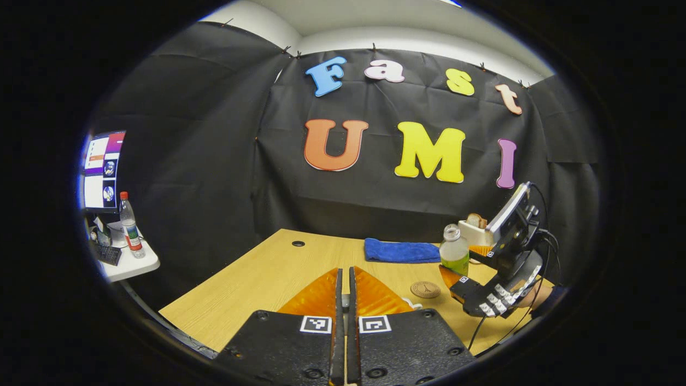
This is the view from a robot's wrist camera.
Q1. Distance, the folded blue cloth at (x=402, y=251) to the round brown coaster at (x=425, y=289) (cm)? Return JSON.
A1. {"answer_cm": 25.2}

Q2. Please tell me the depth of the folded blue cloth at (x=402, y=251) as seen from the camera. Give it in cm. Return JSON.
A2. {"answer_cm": 62.5}

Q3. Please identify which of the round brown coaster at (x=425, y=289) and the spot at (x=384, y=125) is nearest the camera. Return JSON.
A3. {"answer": "round brown coaster at (x=425, y=289)"}

